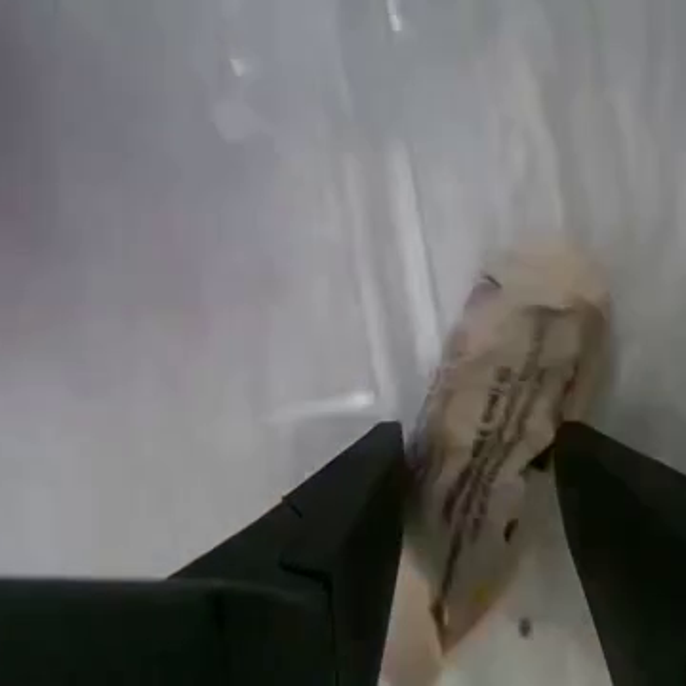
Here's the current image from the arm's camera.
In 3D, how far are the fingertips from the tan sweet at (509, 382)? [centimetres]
1.5 cm
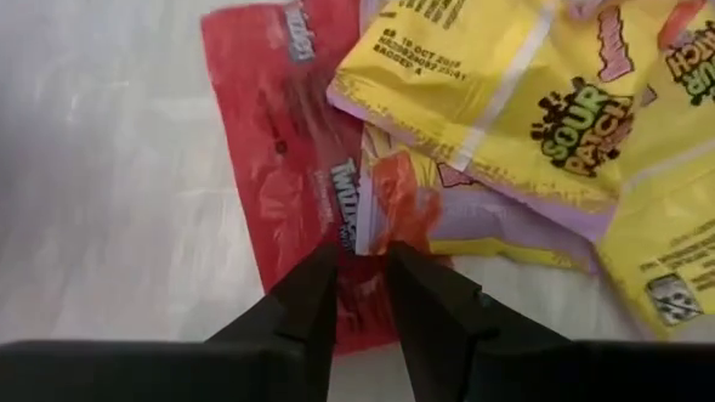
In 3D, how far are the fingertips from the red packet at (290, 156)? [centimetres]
3.9 cm
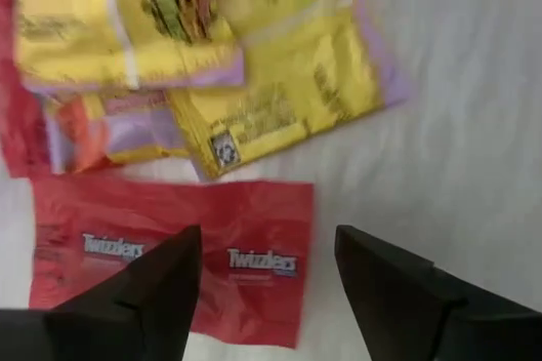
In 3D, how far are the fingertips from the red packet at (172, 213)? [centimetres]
4.0 cm
